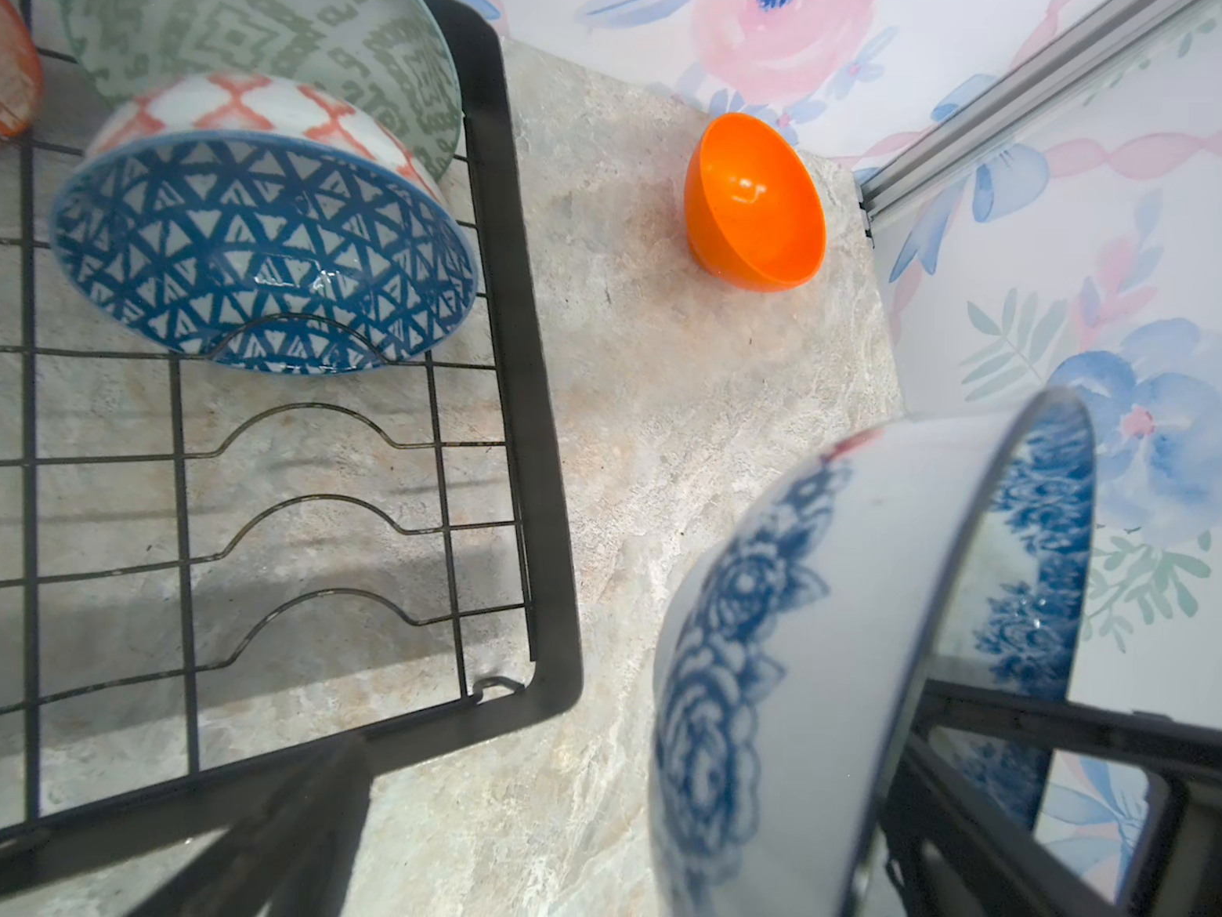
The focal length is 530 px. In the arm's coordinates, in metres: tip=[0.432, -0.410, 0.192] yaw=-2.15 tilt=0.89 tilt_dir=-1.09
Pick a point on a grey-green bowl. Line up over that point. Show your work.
Grey-green bowl: pixel (251, 34)
Spot straight below the gripper: (620, 764)
Gap right in the picture ≈ -0.098 m
Gap up in the picture ≈ 0.238 m
Picture right, in the arm's axes = (cos(yaw), sin(yaw)) = (cos(-2.15), sin(-2.15)) = (-0.547, -0.837)
Picture up, in the arm's axes = (-sin(yaw), cos(yaw)) = (0.837, -0.547)
Move = gap right × picture right + gap up × picture up = -0.098 × (-0.547, -0.837) + 0.238 × (0.837, -0.547) = (0.253, -0.048) m
Goal = tip + move = (0.432, -0.410) + (0.253, -0.048) = (0.685, -0.458) m
Length of the move = √(0.253² + (-0.048)²) = 0.258 m
Lined up already (within 0.02 m)? 0.258 ≥ 0.02, so no
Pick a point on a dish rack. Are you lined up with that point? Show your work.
Dish rack: pixel (536, 465)
Spot straight below the gripper: (620, 764)
Gap right in the picture ≈ 0.028 m (measured parallel to the ground, though from here the point appears left of the landing spot)
Gap up in the picture ≈ 0.084 m
Picture right, in the arm's axes = (cos(yaw), sin(yaw)) = (cos(-2.15), sin(-2.15)) = (-0.547, -0.837)
Picture up, in the arm's axes = (-sin(yaw), cos(yaw)) = (0.837, -0.547)
Move = gap right × picture right + gap up × picture up = 0.028 × (-0.547, -0.837) + 0.084 × (0.837, -0.547) = (0.055, -0.069) m
Goal = tip + move = (0.432, -0.410) + (0.055, -0.069) = (0.487, -0.479) m
Length of the move = √(0.055² + (-0.069)²) = 0.088 m
Lined up (within 0.02 m)? 0.088 ≥ 0.02, so no
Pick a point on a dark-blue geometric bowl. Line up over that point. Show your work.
Dark-blue geometric bowl: pixel (259, 253)
Spot straight below the gripper: (620, 764)
Gap right in the picture ≈ -0.083 m
Gap up in the picture ≈ 0.158 m
Picture right, in the arm's axes = (cos(yaw), sin(yaw)) = (cos(-2.15), sin(-2.15)) = (-0.547, -0.837)
Picture up, in the arm's axes = (-sin(yaw), cos(yaw)) = (0.837, -0.547)
Move = gap right × picture right + gap up × picture up = -0.083 × (-0.547, -0.837) + 0.158 × (0.837, -0.547) = (0.178, -0.017) m
Goal = tip + move = (0.432, -0.410) + (0.178, -0.017) = (0.610, -0.427) m
Length of the move = √(0.178² + (-0.017)²) = 0.179 m
Lined up already (within 0.02 m)? 0.179 ≥ 0.02, so no
